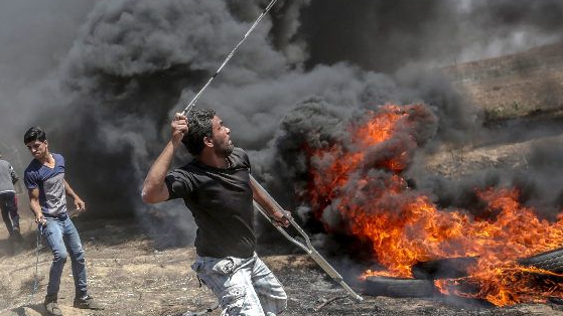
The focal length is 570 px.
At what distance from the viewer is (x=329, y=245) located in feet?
31.3

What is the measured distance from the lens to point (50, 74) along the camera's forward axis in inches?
695

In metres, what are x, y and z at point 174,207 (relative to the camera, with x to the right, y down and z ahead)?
(-2.41, 1.11, 12.78)

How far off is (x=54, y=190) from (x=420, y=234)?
4965 mm

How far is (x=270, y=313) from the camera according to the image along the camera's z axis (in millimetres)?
3972

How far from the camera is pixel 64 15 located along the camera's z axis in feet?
75.2

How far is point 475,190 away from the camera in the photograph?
925 cm

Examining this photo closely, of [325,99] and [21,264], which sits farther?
[325,99]

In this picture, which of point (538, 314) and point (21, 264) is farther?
point (21, 264)

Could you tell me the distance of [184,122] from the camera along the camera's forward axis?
3.40 metres

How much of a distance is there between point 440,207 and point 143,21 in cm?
930

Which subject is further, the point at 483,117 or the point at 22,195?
the point at 483,117

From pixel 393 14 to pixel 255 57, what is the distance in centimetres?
610

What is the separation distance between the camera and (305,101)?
37.1 ft

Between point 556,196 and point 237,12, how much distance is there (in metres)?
11.0

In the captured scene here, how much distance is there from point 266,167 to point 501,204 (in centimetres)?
429

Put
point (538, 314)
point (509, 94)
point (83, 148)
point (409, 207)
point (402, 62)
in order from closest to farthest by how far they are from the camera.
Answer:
point (538, 314) < point (409, 207) < point (83, 148) < point (402, 62) < point (509, 94)

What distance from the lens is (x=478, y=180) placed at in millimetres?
9419

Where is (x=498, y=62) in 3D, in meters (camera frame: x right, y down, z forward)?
(18.97, -8.39, 50.22)

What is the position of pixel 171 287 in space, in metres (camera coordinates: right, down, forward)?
(-1.59, 1.87, 8.27)

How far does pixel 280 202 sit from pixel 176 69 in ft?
18.8

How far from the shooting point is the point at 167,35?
47.6 ft

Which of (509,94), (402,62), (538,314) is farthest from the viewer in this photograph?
(509,94)
